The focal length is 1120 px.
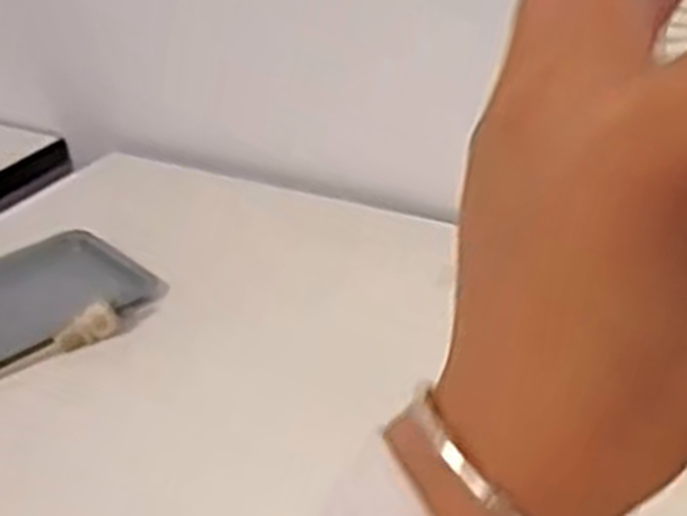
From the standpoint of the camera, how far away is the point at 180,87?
1148mm

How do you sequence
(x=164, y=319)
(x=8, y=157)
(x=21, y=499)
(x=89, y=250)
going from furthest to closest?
(x=8, y=157), (x=89, y=250), (x=164, y=319), (x=21, y=499)

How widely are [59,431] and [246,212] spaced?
0.252m

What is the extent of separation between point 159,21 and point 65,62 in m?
0.100

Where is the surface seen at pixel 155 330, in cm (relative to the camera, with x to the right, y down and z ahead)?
(-12.7, 5.0, 77.5)

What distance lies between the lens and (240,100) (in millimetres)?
1188

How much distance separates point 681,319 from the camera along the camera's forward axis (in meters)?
0.195

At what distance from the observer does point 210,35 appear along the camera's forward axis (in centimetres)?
114.9

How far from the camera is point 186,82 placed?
1151 millimetres

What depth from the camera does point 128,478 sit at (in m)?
0.726

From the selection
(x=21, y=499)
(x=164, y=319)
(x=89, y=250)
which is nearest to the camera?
(x=21, y=499)

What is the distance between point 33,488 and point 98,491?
0.040m

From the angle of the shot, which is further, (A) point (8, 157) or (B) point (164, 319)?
(A) point (8, 157)

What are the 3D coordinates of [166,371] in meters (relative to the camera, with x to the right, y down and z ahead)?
(-0.117, 0.076, 0.757)

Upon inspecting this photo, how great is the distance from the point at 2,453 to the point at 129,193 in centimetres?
30.4

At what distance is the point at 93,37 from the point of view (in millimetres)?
1077

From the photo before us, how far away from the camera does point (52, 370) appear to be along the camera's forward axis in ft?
2.426

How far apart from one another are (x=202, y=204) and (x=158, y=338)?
0.565 ft

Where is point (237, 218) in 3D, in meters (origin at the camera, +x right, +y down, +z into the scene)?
(-0.082, -0.030, 0.894)

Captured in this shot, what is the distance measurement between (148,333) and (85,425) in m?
0.079

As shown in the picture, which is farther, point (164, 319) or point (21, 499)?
point (164, 319)

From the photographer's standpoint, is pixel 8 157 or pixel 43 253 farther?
pixel 8 157

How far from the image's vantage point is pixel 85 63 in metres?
1.085
